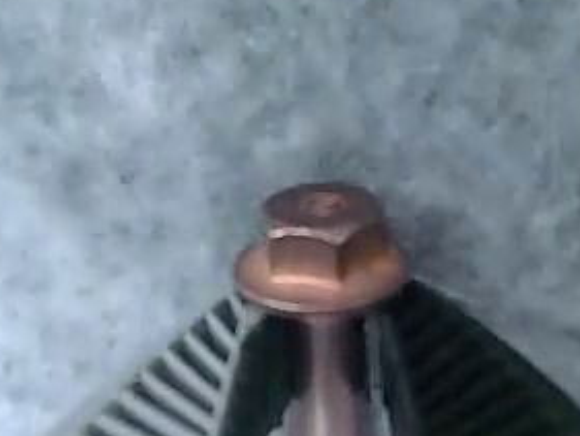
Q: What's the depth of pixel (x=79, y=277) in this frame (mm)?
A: I'd say 133 millimeters.
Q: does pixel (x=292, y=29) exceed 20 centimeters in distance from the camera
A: no
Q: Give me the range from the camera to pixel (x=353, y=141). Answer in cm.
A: About 12.3 centimeters.
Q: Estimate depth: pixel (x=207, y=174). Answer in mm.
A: Close to 127 millimeters.
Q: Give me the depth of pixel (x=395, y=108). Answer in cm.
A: That's 12.1 centimeters.
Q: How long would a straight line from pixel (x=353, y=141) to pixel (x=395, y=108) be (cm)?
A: Roughly 0.7 centimeters.
